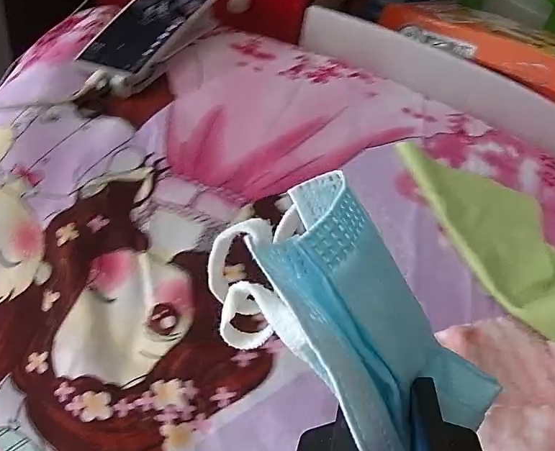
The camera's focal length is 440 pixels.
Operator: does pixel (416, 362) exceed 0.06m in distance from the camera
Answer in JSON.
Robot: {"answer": true}
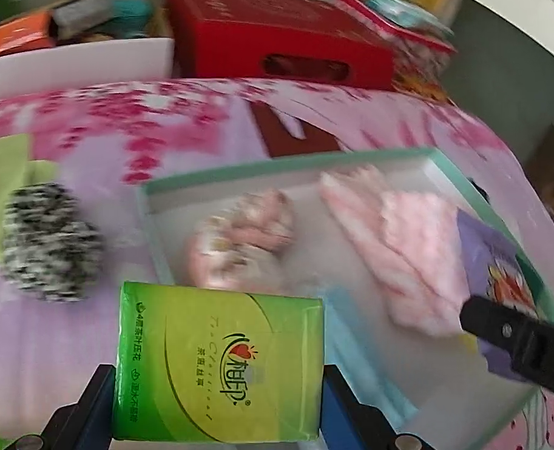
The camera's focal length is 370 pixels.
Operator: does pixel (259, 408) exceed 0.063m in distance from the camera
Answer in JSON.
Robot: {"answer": true}
